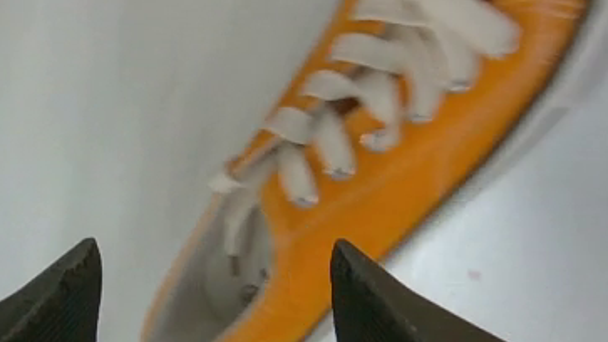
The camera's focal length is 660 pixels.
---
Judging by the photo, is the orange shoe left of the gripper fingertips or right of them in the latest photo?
Right.
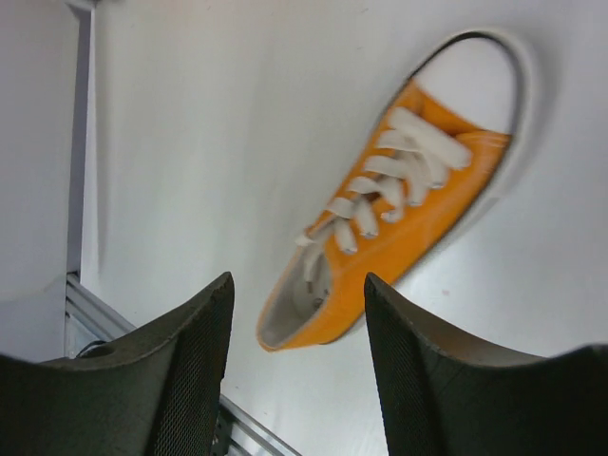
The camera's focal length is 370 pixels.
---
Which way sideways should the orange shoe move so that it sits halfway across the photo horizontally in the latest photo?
Left.
